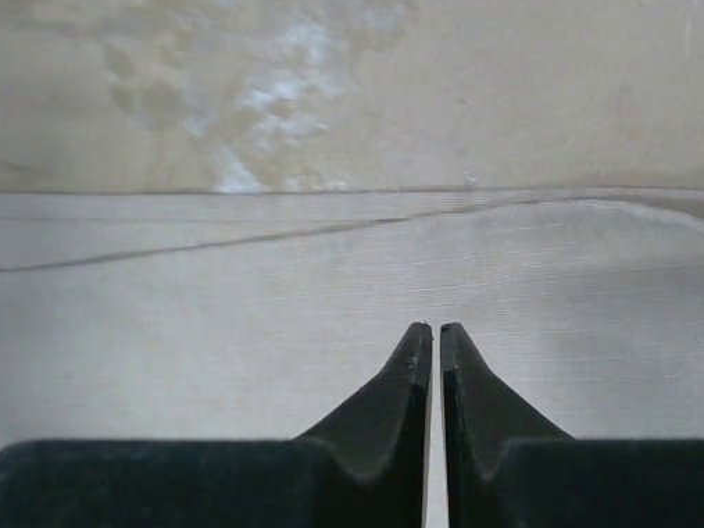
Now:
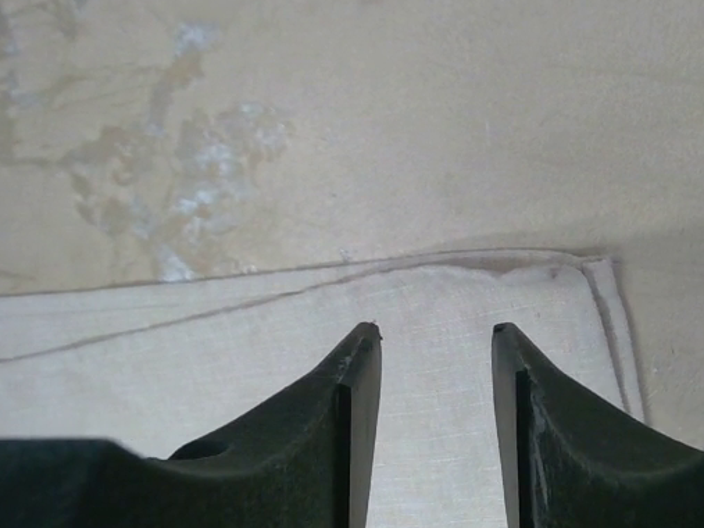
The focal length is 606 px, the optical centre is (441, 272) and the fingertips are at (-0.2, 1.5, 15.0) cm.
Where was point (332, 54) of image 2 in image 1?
out of view
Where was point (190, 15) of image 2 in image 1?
out of view
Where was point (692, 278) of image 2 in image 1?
out of view
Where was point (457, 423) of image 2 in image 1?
[598, 397]
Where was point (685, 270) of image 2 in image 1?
out of view
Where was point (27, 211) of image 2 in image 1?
[43, 90]
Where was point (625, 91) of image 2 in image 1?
out of view
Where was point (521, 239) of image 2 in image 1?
out of view
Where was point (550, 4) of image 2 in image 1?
out of view
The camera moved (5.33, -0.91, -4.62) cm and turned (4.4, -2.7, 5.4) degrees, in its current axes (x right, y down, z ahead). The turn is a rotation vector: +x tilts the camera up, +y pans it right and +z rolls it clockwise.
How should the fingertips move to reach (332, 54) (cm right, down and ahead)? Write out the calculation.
Same point in image 1: out of view, so can't triangulate
Estimated depth ≈ 23.0 cm
Right of the camera = (x − centre x) × depth ÷ focal length = (332 − 441) × 23.0 ÷ 606 = -4.1 cm
Down from the camera = (y − centre y) × depth ÷ focal length = (54 − 272) × 23.0 ÷ 606 = -8.3 cm
From the fingertips = (right, down, depth) − fingertips = (-4.1, -8.3, 23.0) − (-0.2, 1.5, 15.0) = (-3.9, -9.8, 8.0) cm
Between the fingers? no
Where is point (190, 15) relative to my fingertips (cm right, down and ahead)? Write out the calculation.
Same point in image 1: out of view, so can't triangulate
Estimated depth ≈ 25.1 cm
Right of the camera ≈ -10.5 cm
Down from the camera ≈ -10.8 cm
From the fingertips = (right, down, depth) − fingertips = (-10.5, -10.8, 25.1) − (-0.2, 1.5, 15.0) = (-10.3, -12.3, 10.1) cm
Between the fingers? no
